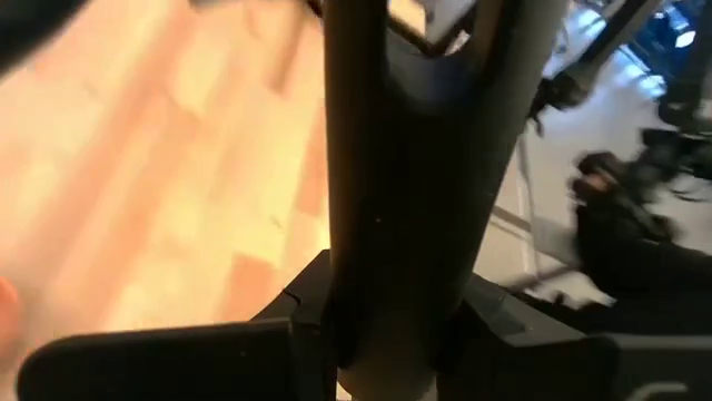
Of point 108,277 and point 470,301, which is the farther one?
point 108,277

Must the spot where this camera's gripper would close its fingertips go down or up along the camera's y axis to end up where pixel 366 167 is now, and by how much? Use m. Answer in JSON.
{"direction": "up", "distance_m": 0.024}

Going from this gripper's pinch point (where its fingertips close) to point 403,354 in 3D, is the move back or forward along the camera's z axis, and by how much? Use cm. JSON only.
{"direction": "back", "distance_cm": 3.2}

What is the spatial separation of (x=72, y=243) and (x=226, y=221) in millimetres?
133

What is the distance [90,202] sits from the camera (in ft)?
1.086

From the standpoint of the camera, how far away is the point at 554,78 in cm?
68.0

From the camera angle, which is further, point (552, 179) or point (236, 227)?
point (552, 179)

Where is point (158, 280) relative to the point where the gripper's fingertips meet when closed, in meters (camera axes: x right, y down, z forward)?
(-0.198, 0.052, 0.227)

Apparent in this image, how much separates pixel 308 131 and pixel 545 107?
50.3 centimetres

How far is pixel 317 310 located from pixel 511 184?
239.4cm

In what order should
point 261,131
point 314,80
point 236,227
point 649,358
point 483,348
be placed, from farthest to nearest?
point 314,80, point 261,131, point 236,227, point 483,348, point 649,358

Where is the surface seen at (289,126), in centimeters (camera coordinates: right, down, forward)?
(-9.2, -10.4, 48.3)

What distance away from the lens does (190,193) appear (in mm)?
382

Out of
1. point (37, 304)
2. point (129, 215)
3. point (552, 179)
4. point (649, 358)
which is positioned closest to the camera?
point (649, 358)

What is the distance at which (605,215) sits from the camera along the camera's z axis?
0.702 meters

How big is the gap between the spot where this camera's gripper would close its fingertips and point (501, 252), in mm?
1999

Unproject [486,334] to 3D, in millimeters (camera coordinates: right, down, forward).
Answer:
(22, 23, 63)

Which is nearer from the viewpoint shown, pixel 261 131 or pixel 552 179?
pixel 261 131

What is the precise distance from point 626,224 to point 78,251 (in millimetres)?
849

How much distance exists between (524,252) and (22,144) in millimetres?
2164

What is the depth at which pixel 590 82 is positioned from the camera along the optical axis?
25.80 inches

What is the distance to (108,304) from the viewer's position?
1.015ft

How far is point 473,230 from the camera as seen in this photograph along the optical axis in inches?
2.40

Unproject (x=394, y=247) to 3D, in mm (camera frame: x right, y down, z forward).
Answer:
(6, 7, 61)

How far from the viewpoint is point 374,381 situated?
0.083 m

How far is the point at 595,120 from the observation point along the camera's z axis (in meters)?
3.362

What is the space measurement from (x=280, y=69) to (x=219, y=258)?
0.938 ft
